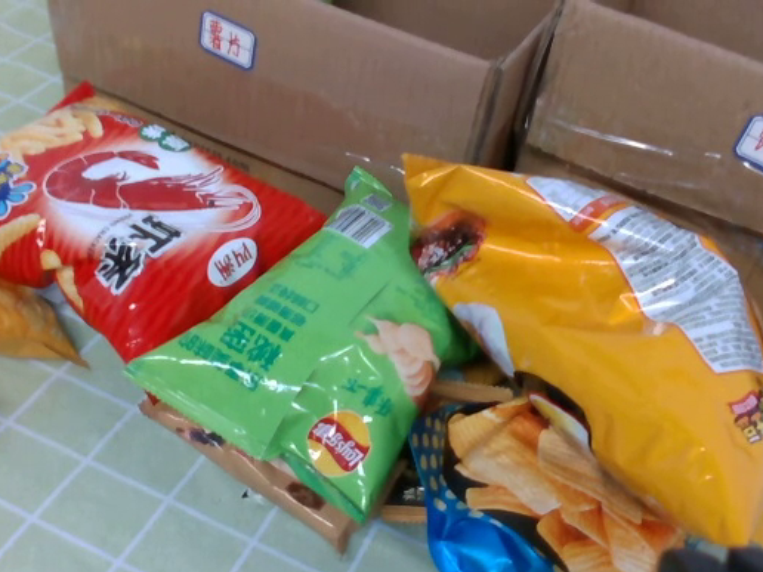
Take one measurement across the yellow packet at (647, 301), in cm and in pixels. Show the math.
True size ≈ 10.3 cm
Endpoints: (547, 418), (703, 236)
Apparent size = √((703 - 547)² + (418 - 236)²) = 240 px
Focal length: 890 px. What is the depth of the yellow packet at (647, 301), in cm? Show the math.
Distance from the camera = focal length × true size / apparent size = 890 × 10.3 / 240 = 38.2 cm
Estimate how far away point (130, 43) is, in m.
0.568
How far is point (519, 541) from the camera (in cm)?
35.2
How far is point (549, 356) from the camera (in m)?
0.369
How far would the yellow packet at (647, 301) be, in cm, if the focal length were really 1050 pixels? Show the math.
Distance from the camera = focal length × true size / apparent size = 1050 × 10.3 / 240 = 45.1 cm
